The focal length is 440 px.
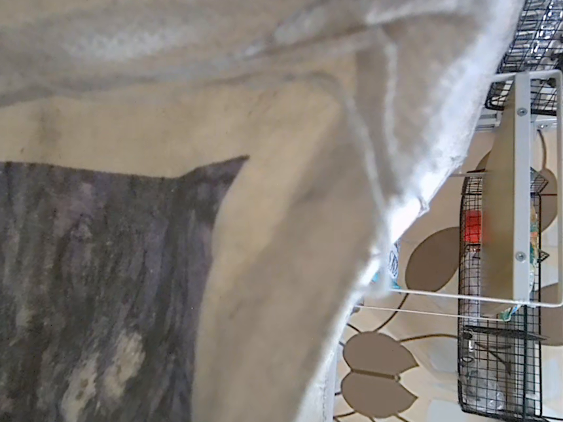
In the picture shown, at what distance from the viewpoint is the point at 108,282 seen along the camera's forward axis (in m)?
0.141

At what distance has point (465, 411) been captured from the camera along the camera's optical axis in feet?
2.499

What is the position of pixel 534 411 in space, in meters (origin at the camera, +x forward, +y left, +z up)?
(0.765, -0.397, -0.305)

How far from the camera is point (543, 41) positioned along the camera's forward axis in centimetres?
44.4

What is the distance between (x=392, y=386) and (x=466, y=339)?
18.4 cm

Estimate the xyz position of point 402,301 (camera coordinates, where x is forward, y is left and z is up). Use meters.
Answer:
(0.906, -0.230, -0.169)

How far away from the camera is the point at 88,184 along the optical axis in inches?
5.79

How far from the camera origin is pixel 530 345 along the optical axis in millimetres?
787

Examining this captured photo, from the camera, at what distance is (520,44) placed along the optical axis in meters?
0.450

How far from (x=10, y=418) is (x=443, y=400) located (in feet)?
2.789

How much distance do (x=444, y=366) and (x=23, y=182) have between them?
0.857m

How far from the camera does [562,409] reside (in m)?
0.786

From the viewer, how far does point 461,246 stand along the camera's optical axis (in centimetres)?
83.6

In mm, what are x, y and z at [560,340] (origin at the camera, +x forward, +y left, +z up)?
(809, -456, -206)

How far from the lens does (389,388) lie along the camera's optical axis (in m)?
0.876
